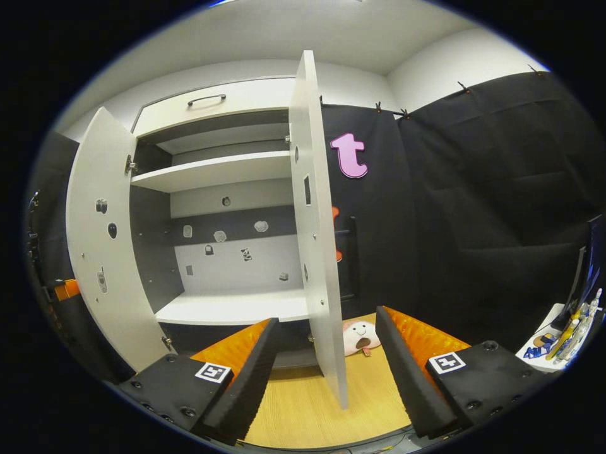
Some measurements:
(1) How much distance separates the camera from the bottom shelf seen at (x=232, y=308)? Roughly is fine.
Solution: 59 cm
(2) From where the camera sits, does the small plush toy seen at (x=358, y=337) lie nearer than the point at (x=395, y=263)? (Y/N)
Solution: Y
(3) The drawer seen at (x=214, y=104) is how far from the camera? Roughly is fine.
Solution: 43 cm
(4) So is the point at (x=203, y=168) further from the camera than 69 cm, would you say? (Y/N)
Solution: N
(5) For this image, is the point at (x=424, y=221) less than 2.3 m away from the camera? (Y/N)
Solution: Y
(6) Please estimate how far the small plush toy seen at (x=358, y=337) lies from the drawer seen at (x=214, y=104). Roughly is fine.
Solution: 105 cm
